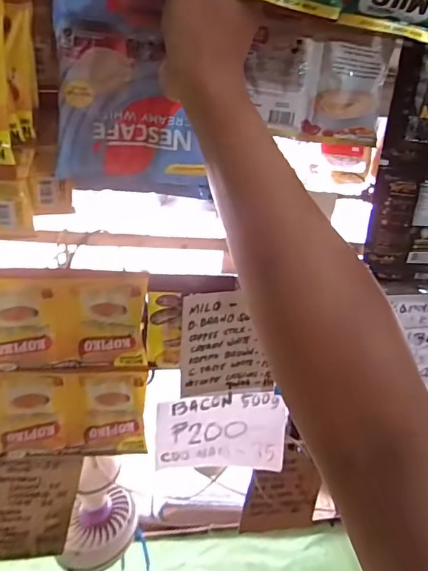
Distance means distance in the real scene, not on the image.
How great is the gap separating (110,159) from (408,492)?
0.317m

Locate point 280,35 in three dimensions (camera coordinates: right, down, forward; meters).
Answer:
(0.059, -0.229, 0.367)

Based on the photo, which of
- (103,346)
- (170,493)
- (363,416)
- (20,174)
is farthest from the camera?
(170,493)

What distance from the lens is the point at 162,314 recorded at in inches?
19.37

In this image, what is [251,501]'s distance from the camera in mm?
901

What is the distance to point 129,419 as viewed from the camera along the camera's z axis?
553 millimetres

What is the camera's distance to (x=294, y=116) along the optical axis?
1.306 feet

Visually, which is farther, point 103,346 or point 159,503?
point 159,503

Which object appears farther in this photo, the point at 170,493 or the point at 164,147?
the point at 170,493

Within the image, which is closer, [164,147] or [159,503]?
[164,147]

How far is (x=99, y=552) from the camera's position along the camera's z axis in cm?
91.4

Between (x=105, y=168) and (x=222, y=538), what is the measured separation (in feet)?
3.663

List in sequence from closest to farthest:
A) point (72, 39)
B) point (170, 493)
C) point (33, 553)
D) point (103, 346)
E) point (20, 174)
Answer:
1. point (72, 39)
2. point (20, 174)
3. point (103, 346)
4. point (33, 553)
5. point (170, 493)

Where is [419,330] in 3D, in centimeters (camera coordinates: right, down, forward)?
(24.6, 5.1, 52.5)

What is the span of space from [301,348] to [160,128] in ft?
0.723

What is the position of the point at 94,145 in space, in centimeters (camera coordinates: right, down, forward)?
(-9.9, -11.9, 37.3)

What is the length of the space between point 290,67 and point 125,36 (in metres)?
0.147

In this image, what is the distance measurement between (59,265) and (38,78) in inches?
13.56

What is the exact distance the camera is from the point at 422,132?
0.378 metres

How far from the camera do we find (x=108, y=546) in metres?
0.924

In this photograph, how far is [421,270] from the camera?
1.588 feet

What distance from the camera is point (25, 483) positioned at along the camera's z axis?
2.764 feet

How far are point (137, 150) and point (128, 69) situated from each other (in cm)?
6.7
